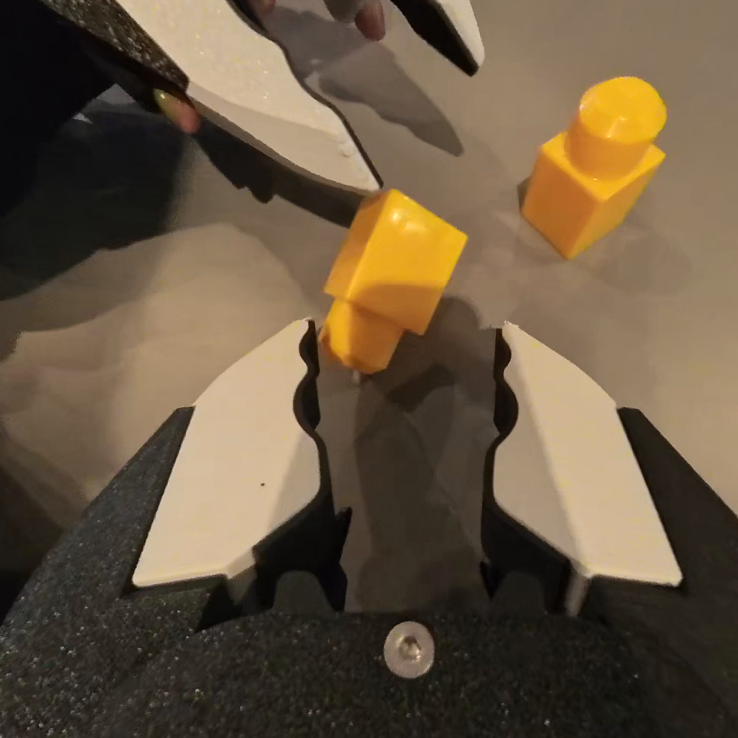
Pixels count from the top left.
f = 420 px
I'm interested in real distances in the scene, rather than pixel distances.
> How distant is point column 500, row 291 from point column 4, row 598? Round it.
21 centimetres
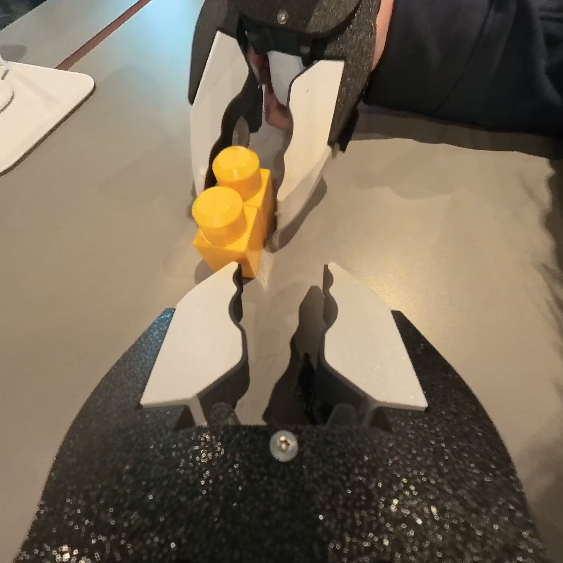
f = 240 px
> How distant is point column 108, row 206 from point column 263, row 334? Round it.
17 centimetres
